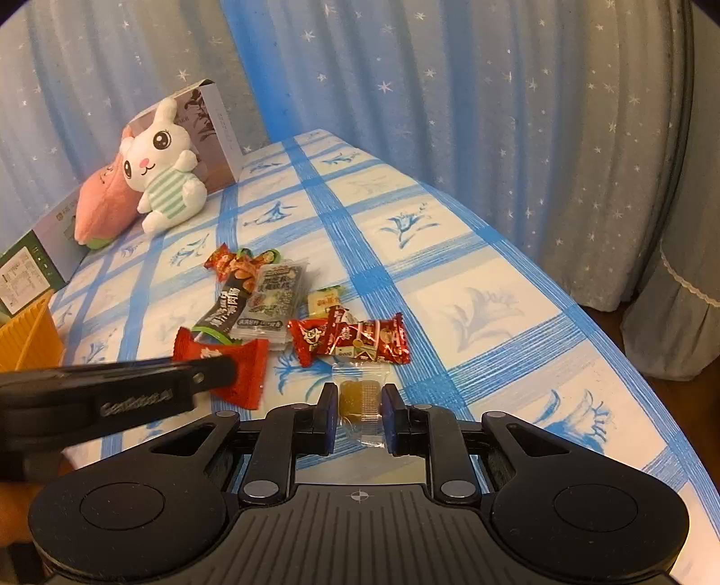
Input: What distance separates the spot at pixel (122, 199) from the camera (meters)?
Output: Roughly 0.459 meters from the viewpoint.
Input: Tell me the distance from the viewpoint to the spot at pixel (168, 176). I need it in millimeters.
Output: 388 millimeters from the camera.
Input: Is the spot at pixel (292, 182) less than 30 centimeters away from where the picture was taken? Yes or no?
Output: No.
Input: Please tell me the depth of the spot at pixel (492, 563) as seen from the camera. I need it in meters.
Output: I'd say 0.037 meters.
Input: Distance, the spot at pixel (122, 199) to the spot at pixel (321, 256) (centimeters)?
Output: Looks like 43.8 centimeters.
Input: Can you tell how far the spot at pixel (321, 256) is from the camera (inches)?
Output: 11.7 inches or so.
